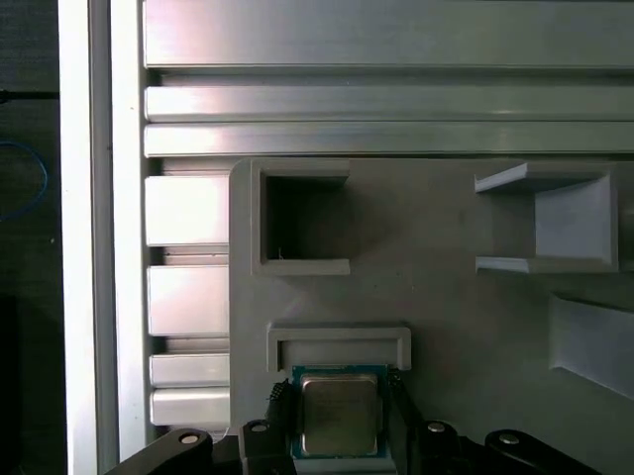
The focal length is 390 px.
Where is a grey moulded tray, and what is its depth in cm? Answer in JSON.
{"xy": [558, 208], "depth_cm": 15.7}
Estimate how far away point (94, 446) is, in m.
0.172
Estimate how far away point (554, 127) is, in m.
0.180
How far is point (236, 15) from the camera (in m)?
0.174
